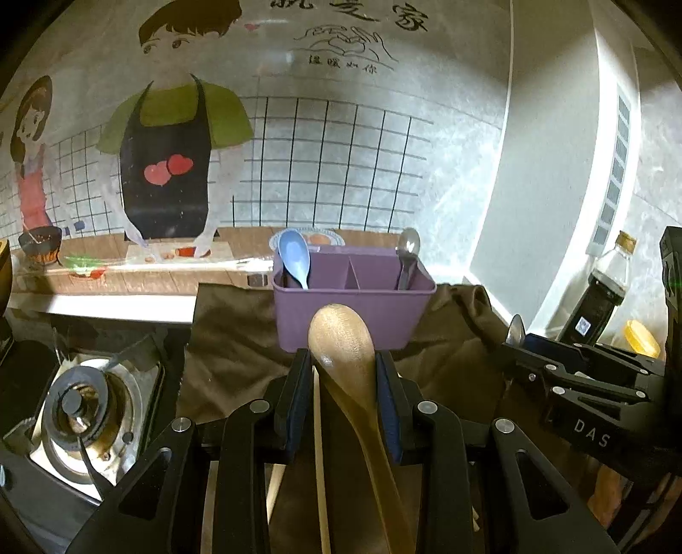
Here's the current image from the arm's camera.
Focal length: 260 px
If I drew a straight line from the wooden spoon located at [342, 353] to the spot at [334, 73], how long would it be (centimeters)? 35.2cm
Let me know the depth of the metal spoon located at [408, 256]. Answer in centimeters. 34.5cm
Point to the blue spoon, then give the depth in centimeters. [294, 256], 31.2cm
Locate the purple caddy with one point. [396, 317]
